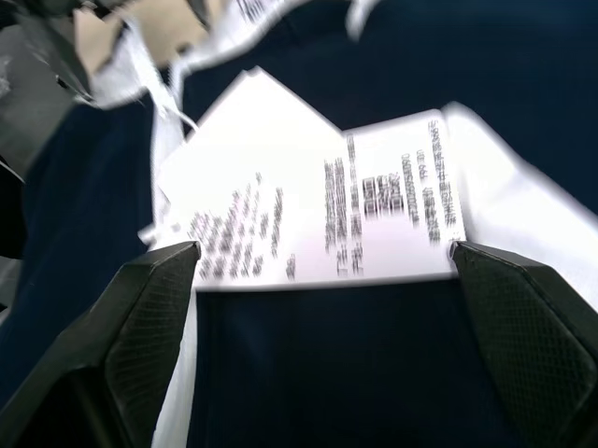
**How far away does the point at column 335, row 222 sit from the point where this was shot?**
Roughly 4.4 inches.

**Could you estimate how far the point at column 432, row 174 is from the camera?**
The camera is 4.4 inches from the point at column 432, row 174.

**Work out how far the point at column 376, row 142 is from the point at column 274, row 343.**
Looks like 2.8 inches.

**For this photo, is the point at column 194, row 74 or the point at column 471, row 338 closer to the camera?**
It's the point at column 471, row 338.

